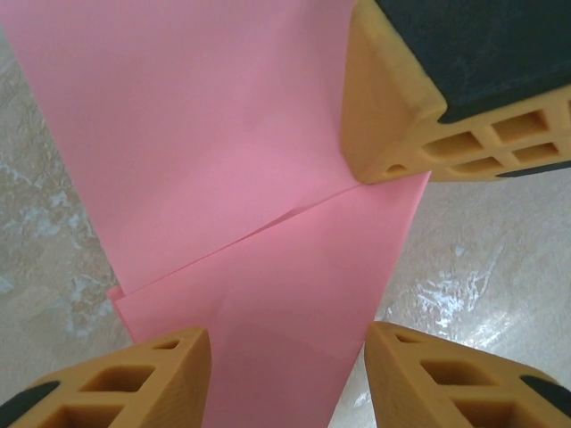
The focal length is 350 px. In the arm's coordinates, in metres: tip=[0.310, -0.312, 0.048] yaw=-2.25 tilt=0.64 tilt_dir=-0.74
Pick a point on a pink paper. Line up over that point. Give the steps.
Pink paper: at (286, 300)
Going straight down, the gripper lands at: (282, 329)
Error right in the image ≈ 0.001 m
Error up in the image ≈ 0.008 m
Image right, in the arm's axes = (cos(yaw), sin(yaw)) = (cos(-2.25), sin(-2.25)) = (-0.628, -0.778)
Image up, in the arm's axes = (-sin(yaw), cos(yaw)) = (0.778, -0.628)
Move = error right · image right + error up · image up = 0.001 · (-0.628, -0.778) + 0.008 · (0.778, -0.628) = (0.006, -0.006) m
Target = tip + move = (0.310, -0.312) + (0.006, -0.006) = (0.316, -0.318) m
Length of the move = √(0.006² + (-0.006)²) = 0.008 m
Lined up to begin with (within 0.02 m)? 0.008 < 0.02, so yes
